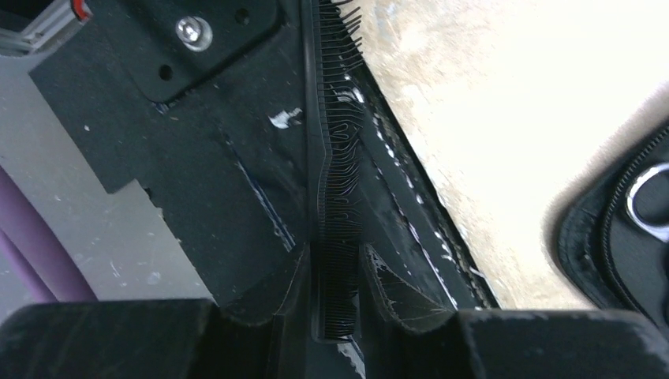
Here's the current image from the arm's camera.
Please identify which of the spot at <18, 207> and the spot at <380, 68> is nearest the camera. spot at <380, 68>
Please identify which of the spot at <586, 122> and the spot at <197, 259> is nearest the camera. spot at <586, 122>
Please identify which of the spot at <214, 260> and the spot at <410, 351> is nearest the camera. spot at <410, 351>
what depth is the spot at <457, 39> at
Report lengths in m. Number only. 0.135
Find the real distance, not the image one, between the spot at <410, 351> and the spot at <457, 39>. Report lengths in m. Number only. 0.126
